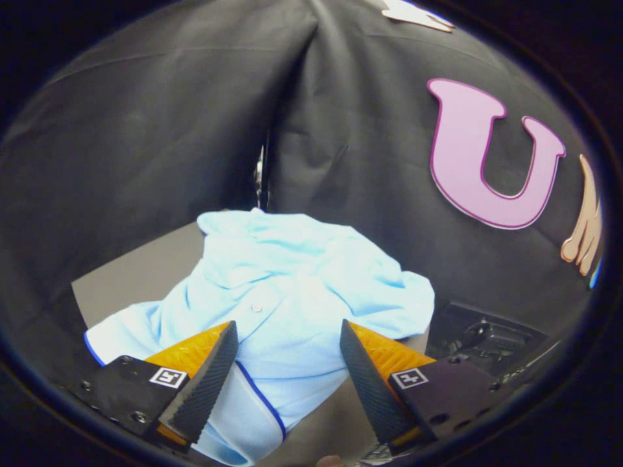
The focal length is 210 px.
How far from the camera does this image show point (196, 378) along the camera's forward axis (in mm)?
62

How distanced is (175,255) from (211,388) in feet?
0.722

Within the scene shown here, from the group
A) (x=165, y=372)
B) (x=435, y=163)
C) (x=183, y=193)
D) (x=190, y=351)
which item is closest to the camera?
(x=165, y=372)

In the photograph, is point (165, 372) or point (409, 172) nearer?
point (165, 372)

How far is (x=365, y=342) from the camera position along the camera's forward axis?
0.114 metres

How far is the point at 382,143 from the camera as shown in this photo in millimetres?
360

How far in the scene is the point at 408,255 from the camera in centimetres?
45.9

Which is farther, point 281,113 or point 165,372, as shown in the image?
point 281,113

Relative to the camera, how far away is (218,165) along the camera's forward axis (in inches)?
11.93

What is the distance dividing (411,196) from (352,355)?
14.77 inches

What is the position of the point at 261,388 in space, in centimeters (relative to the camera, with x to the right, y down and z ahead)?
(-3.3, 12.4, 10.7)

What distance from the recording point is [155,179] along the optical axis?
229 mm

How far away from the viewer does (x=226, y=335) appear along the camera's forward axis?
0.375ft

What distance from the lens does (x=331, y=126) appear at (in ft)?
1.207

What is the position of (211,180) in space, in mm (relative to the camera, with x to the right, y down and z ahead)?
(-159, -100, 308)

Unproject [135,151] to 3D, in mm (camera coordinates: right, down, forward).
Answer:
(-220, -126, 181)

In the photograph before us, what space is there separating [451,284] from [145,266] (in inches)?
23.32

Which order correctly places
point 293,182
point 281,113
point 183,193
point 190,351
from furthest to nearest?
point 293,182
point 281,113
point 183,193
point 190,351

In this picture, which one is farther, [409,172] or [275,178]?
[275,178]

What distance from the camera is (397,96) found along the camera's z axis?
288 millimetres

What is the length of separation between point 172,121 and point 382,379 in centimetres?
35.2

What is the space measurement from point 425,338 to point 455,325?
427 mm
